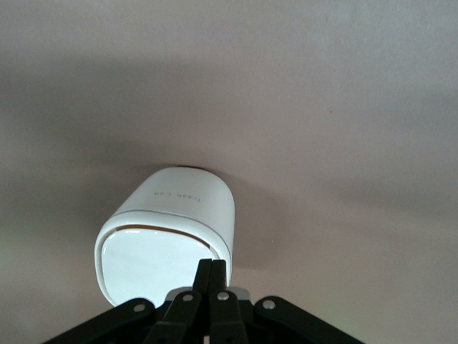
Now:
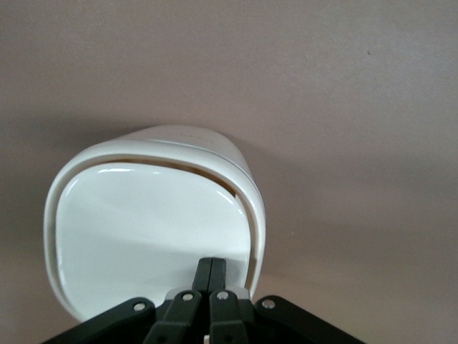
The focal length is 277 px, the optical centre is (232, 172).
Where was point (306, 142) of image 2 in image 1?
[281, 177]
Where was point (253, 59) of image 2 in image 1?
[238, 116]
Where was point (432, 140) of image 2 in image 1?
[385, 178]
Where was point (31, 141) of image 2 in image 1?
[75, 173]
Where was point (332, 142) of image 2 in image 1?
[302, 177]
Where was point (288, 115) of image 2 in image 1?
[266, 158]
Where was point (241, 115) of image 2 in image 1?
[230, 157]
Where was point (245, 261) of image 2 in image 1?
hidden
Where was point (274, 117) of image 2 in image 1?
[255, 159]
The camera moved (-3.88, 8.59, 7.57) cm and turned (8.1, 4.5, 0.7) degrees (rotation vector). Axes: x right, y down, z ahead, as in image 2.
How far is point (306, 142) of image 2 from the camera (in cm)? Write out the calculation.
Same point in image 1: (281, 177)
Lens distortion: small
Corrected for the turn = (281, 177) rotated by (-8.1, -4.5, -0.7) degrees = (260, 216)
Shift in y = 216 − 142 = 74 px
Pixels from centre = 216 − 172 = 44 px
Depth = (focal length × move down − pixels from centre × move ahead) ÷ shift = (277 × 8.59 − 44 × 7.57) ÷ 74 = (2379.43 − 333.08) ÷ 74 = 2046.35 ÷ 74 = 27.7 cm
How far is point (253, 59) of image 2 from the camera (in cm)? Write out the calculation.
Same point in image 1: (238, 116)
Lens distortion: small
Corrected for the turn = (238, 116) rotated by (-8.1, -4.5, -0.7) degrees = (216, 156)
Shift in y = 156 − 59 = 97 px
Pixels from centre = 156 − 172 = -16 px
Depth = (focal length × move down − pixels from centre × move ahead) ÷ shift = (277 × 8.59 − (-16) × 7.57) ÷ 97 = (2379.43 − (-121.12)) ÷ 97 = 2500.55 ÷ 97 = 25.8 cm
